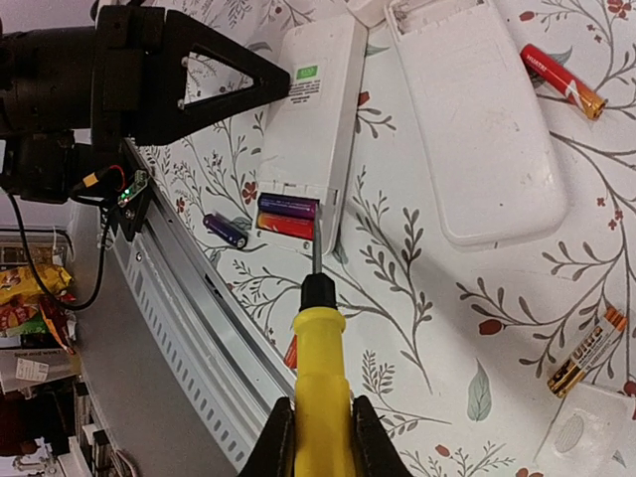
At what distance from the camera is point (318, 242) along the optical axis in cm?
15.7

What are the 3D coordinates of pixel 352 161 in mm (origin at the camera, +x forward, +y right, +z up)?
(177, 17, 40)

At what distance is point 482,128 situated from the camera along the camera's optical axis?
12.0 centimetres

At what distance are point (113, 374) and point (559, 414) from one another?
507mm

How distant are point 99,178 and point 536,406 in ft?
1.378

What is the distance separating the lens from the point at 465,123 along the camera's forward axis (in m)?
0.124

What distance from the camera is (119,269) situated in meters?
0.362

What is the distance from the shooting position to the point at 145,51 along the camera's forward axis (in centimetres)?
11.7

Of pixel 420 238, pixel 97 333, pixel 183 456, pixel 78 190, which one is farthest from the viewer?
pixel 97 333

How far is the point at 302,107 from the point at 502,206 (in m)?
0.119

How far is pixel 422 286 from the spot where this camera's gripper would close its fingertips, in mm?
81

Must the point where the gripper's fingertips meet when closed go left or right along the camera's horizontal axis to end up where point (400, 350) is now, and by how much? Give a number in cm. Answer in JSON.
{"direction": "right", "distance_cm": 3.9}

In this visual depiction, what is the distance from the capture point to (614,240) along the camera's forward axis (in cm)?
10.1

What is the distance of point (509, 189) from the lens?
114 mm

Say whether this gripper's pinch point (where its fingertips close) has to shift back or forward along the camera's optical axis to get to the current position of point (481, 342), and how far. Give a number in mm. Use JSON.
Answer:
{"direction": "forward", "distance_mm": 41}

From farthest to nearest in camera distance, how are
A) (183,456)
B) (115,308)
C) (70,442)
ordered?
(70,442) → (115,308) → (183,456)

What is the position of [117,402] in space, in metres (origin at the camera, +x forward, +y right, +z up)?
(0.398, -0.298, -0.245)

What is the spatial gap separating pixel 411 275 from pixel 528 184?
0.069m

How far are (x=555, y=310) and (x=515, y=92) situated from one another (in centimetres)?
9.0

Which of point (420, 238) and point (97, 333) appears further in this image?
point (97, 333)

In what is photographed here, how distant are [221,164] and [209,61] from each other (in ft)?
0.350

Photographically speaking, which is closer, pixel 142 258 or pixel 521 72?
pixel 521 72

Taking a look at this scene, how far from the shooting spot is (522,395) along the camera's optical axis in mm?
121

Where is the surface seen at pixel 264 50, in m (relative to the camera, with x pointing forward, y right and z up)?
(0.221, -0.040, 0.136)

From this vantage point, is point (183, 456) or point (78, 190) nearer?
point (183, 456)

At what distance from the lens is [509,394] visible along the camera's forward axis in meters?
0.125

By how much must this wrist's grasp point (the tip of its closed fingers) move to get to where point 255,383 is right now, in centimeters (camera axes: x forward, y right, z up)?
(12.5, -4.6, -4.9)
